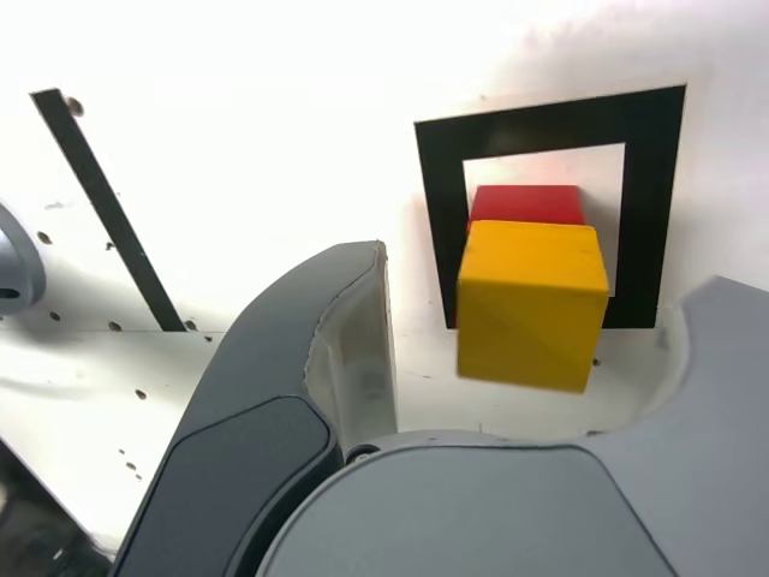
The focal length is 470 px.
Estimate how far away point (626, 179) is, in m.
0.184
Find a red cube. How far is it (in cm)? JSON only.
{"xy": [524, 204], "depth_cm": 18.0}
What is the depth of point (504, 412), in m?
0.269
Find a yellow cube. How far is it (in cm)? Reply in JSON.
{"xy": [529, 303], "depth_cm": 13.7}
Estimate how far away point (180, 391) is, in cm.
34.1
